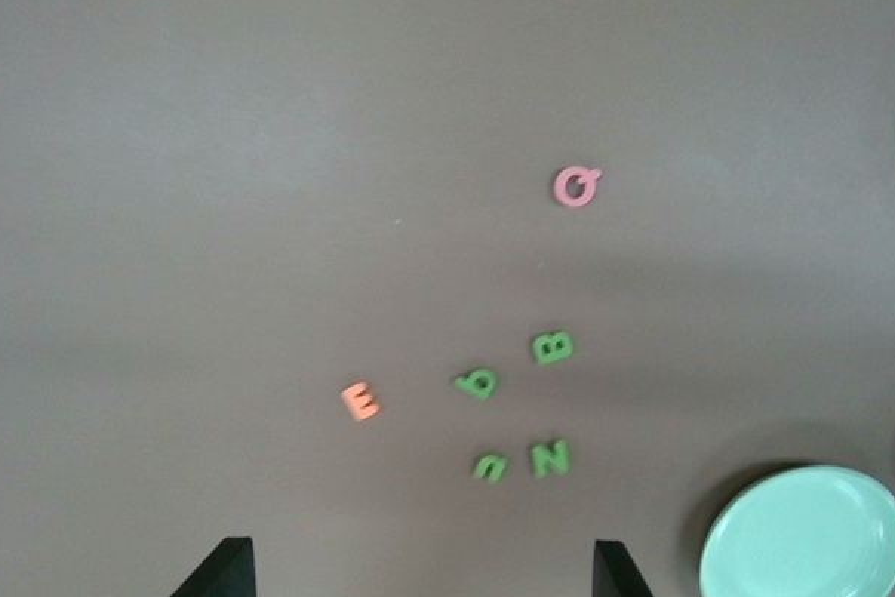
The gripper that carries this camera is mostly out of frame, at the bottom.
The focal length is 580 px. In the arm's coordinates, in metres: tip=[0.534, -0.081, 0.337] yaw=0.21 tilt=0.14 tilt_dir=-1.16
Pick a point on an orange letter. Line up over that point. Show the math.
Orange letter: at (360, 400)
Going straight down, the gripper lands at: (436, 335)
Offset right in the picture ≈ -0.070 m
Offset up in the picture ≈ -0.058 m
Picture right, in the arm's axes = (cos(yaw), sin(yaw)) = (cos(0.21), sin(0.21)) = (0.978, 0.208)
Picture up, in the arm's axes = (-sin(yaw), cos(yaw)) = (-0.208, 0.978)
Move = offset right × picture right + offset up × picture up = -0.070 × (0.978, 0.208) + (-0.058) × (-0.208, 0.978) = (-0.056, -0.071) m
Target = tip + move = (0.534, -0.081) + (-0.056, -0.071) = (0.478, -0.152) m
Distance to move = √((-0.056)² + (-0.071)²) = 0.090 m
Lined up to begin with (within 0.02 m)? 0.090 ≥ 0.02, so no
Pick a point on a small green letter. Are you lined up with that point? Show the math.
Small green letter: at (551, 347)
Going straight down, the gripper lands at: (436, 335)
Offset right in the picture ≈ 0.101 m
Offset up in the picture ≈ -0.013 m
Picture right, in the arm's axes = (cos(yaw), sin(yaw)) = (cos(0.21), sin(0.21)) = (0.978, 0.208)
Picture up, in the arm's axes = (-sin(yaw), cos(yaw)) = (-0.208, 0.978)
Move = offset right × picture right + offset up × picture up = 0.101 × (0.978, 0.208) + (-0.013) × (-0.208, 0.978) = (0.101, 0.008) m
Target = tip + move = (0.534, -0.081) + (0.101, 0.008) = (0.635, -0.073) m
Distance to move = √(0.101² + 0.008²) = 0.101 m
Lined up (within 0.02 m)? 0.101 ≥ 0.02, so no
